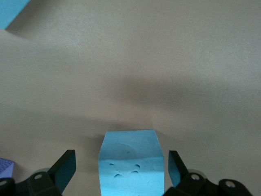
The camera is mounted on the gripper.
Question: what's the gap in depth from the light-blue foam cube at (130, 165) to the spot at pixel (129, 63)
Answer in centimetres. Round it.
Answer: 4

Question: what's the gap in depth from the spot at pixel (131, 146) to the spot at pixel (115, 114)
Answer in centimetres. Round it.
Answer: 3

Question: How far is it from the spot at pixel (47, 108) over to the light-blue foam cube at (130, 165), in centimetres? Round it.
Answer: 12

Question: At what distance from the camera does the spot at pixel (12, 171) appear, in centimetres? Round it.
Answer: 21

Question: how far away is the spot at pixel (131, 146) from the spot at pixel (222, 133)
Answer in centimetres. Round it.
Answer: 12

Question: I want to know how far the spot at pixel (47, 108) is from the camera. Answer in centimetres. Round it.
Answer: 19

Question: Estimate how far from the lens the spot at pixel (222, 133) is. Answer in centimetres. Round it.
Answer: 20

